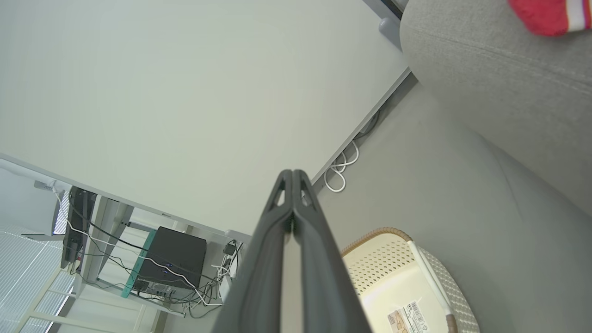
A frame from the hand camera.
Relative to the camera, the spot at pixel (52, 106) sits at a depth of 62 cm.
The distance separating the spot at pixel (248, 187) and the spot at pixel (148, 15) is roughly 59 cm.
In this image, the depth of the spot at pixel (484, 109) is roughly 25 cm.
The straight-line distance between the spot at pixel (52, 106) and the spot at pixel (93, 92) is 14 cm.
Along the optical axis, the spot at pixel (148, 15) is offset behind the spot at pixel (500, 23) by 35 cm.
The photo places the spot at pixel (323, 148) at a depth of 82 cm.
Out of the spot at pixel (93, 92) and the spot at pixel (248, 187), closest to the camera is the spot at pixel (93, 92).
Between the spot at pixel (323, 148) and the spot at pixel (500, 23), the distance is 64 cm.
